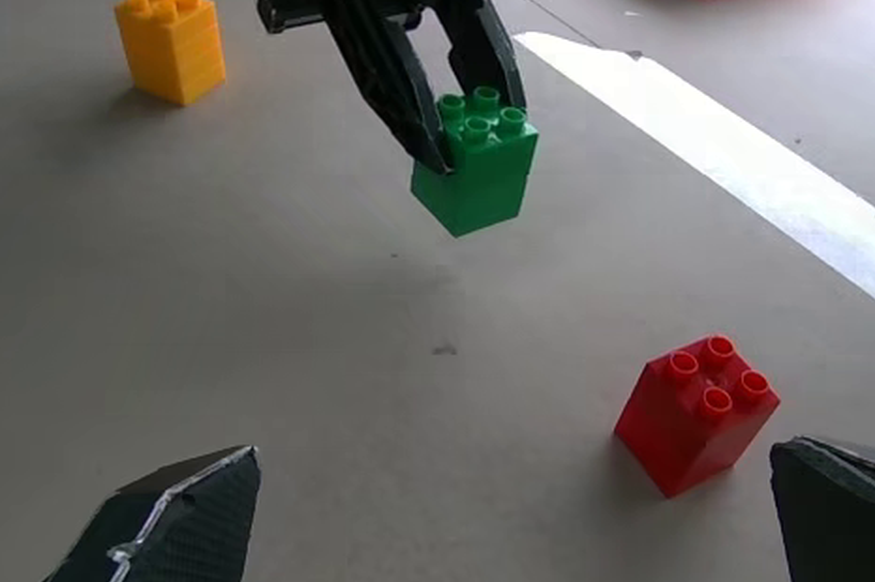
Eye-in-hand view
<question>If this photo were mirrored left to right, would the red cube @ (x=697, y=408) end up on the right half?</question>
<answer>No.</answer>
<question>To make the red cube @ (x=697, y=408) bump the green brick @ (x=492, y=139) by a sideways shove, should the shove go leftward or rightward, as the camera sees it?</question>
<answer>Leftward.</answer>
